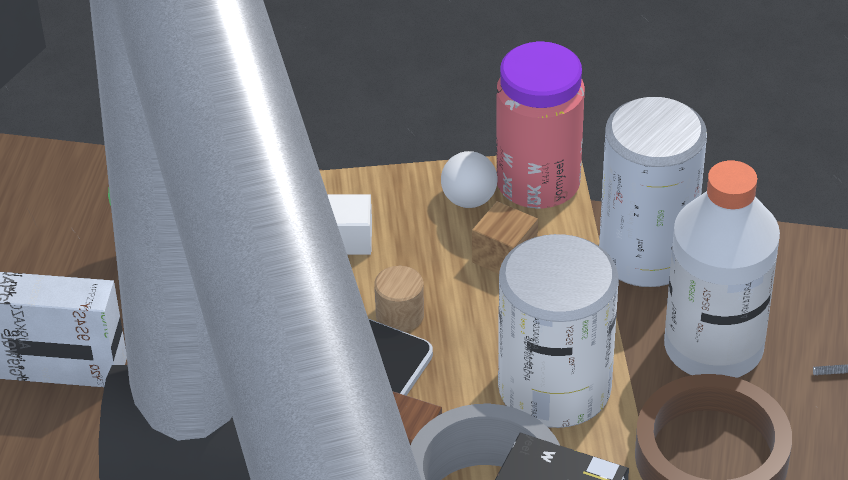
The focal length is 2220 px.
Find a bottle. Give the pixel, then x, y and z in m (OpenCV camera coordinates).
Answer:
(721, 276), at (0.186, 0.023, 1.382)

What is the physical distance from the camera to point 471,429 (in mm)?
1380

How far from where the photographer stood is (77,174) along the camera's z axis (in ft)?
5.250

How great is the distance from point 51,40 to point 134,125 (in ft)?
6.402

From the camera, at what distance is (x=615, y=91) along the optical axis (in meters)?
2.942

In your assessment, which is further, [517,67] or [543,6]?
[543,6]

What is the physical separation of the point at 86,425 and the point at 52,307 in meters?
0.084

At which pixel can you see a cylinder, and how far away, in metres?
(399, 298), 1.463 metres

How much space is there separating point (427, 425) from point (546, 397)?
0.274 ft

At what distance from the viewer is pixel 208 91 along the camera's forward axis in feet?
3.242

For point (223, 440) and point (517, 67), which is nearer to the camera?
point (223, 440)

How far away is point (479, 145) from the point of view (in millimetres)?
2874

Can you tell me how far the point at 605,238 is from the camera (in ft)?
4.923

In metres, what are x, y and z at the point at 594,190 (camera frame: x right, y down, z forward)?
(0.216, -0.063, 2.811)

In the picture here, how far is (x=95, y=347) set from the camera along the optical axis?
1.429m

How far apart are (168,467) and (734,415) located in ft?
1.290

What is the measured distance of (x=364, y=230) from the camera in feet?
4.984

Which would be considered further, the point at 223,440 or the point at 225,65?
the point at 223,440

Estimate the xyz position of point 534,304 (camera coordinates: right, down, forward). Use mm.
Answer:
(67, 39, 1353)
